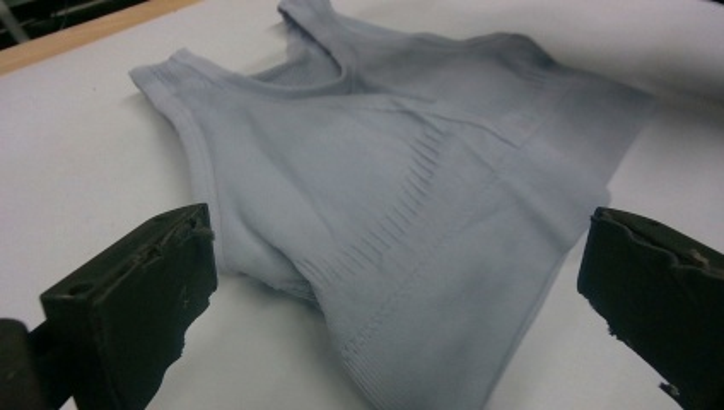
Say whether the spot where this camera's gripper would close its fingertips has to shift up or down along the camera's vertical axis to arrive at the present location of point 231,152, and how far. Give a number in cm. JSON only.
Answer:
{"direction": "up", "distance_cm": 3.6}

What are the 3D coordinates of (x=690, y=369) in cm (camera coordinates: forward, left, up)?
(6.5, -5.8, -2.9)

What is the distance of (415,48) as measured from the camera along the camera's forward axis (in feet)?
1.053

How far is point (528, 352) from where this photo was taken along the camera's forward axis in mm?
173

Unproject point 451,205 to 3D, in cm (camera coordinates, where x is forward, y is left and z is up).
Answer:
(19.2, -4.6, 0.0)

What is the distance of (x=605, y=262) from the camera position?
3.20 inches

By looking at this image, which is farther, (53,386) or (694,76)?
(694,76)

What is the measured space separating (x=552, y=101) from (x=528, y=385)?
0.682ft

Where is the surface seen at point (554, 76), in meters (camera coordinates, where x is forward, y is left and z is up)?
(0.299, -0.156, 0.105)

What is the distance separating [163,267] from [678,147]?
1.074 ft

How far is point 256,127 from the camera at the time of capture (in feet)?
0.684

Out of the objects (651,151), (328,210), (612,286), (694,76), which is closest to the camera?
(612,286)

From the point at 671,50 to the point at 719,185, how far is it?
17.8 centimetres

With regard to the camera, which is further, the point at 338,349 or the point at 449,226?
the point at 449,226

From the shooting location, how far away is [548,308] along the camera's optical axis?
187 millimetres

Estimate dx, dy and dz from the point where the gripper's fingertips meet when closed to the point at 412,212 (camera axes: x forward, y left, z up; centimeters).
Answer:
(7.4, -1.6, 0.4)

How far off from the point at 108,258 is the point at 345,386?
0.423ft

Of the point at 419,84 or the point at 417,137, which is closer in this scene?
the point at 417,137

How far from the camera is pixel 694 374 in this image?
6.4 cm

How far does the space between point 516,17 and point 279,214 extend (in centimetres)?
35.0

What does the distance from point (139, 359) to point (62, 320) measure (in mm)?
14

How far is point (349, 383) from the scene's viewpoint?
165 mm

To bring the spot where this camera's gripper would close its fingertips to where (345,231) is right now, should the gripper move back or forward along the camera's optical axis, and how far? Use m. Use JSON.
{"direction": "forward", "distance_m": 0.067}

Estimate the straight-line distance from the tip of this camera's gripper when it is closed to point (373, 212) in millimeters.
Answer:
73

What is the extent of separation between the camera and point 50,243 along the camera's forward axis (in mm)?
212

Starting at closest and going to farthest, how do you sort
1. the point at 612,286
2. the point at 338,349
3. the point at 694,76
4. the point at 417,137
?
the point at 612,286 → the point at 338,349 → the point at 417,137 → the point at 694,76

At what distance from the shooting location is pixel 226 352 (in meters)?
0.174
